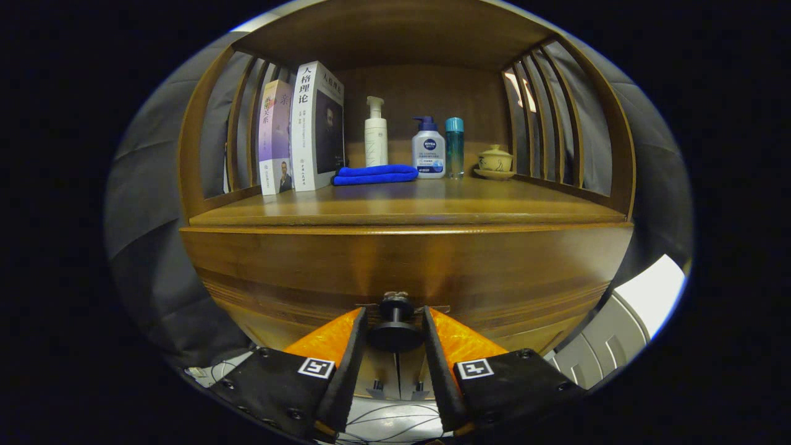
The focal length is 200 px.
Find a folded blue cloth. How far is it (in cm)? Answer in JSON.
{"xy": [375, 171], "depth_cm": 29.9}
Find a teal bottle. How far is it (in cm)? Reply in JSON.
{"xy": [455, 145], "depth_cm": 33.8}
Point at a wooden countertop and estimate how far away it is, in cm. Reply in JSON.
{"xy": [408, 203], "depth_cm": 15.9}
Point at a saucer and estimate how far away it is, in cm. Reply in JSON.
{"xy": [494, 175], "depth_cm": 34.6}
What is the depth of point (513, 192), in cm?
21.8
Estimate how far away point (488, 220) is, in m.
0.127
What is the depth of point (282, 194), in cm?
26.0
